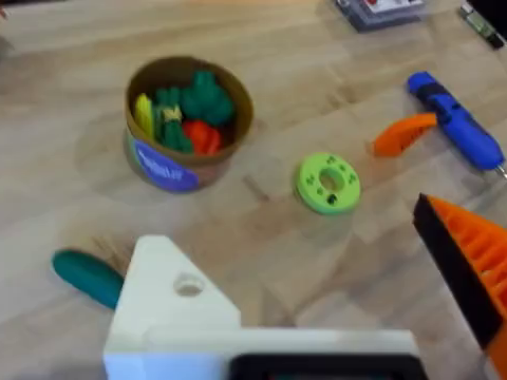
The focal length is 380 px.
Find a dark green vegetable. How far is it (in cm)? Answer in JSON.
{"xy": [88, 277], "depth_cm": 36.6}
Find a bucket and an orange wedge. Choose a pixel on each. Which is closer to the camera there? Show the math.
Bucket: at (183, 121), depth ≈ 45.1 cm
Orange wedge: at (404, 132), depth ≈ 55.0 cm
Depths: 45.1 < 55.0
Answer: bucket
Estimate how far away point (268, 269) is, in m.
0.455
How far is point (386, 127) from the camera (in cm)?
62.6
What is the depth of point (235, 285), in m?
0.434
